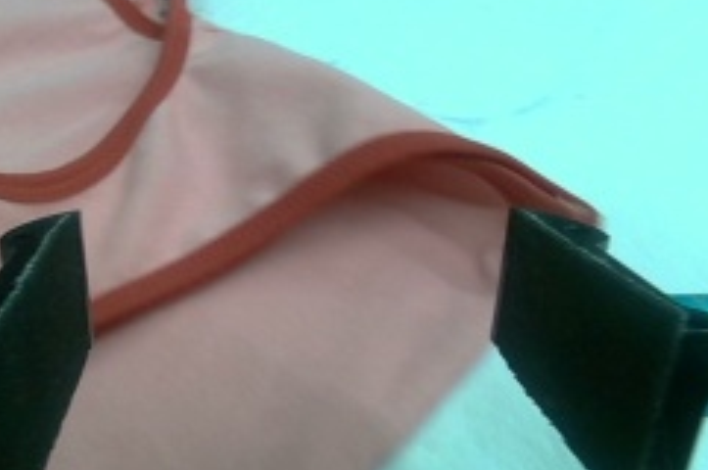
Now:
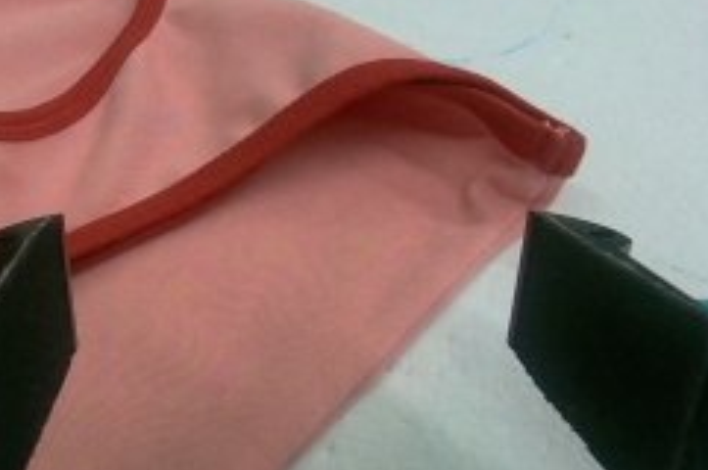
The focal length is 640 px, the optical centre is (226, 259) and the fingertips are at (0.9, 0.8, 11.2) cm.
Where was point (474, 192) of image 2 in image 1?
[489, 260]
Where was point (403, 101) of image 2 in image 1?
[423, 171]
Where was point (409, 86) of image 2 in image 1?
[429, 159]
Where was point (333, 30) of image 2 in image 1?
[354, 97]
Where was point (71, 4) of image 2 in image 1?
[92, 51]
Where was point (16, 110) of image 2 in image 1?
[41, 170]
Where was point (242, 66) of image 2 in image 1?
[263, 128]
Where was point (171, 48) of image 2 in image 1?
[192, 106]
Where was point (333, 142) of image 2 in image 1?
[352, 206]
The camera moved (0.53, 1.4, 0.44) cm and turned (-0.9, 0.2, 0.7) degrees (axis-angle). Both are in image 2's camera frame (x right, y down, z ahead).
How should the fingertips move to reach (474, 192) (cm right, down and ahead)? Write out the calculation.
In image 1: (489, 260)
Lens distortion: small
With the camera's turn undone = (489, 260) rotated by (0.9, -0.2, -0.7) degrees = (486, 247)
Disparity in y = 247 - 192 = 55 px
Pixels from centre = 247 - 259 = -12 px
Depth = (focal length * move down - pixels from centre * move ahead) / disparity = (640 * 1.4 - (-12) * 0.44) / 55 = (896 - (-5.28)) / 55 = 901.28 / 55 = 16.4 cm
Right of the camera = (x - centre x) * depth / focal length = (474 - 226) * 16.4 / 640 = 6.4 cm
Down from the camera = (y - centre y) * depth / focal length = (192 - 259) * 16.4 / 640 = -1.7 cm
Offset = (right, down, depth) - fingertips = (6.4, -1.7, 16.4) - (0.9, 0.8, 11.2) = (5.5, -2.5, 5.2) cm
Between the fingers? no
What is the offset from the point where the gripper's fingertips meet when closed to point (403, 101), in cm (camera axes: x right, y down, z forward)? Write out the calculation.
In image 1: (423, 171)
Lens distortion: small
With the camera's turn undone = (423, 171) rotated by (0.9, -0.2, -0.7) degrees = (420, 158)
Disparity in y = 158 - 101 = 57 px
Pixels from centre = 158 - 259 = -101 px
Depth = (focal length * move down - pixels from centre * move ahead) / disparity = (640 * 1.4 - (-101) * 0.44) / 57 = (896 - (-44.44)) / 57 = 940.44 / 57 = 16.5 cm
Right of the camera = (x - centre x) * depth / focal length = (403 - 226) * 16.5 / 640 = 4.6 cm
Down from the camera = (y - centre y) * depth / focal length = (101 - 259) * 16.5 / 640 = -4.1 cm
Offset = (right, down, depth) - fingertips = (4.6, -4.1, 16.5) - (0.9, 0.8, 11.2) = (3.7, -4.9, 5.3) cm
Between the fingers? no
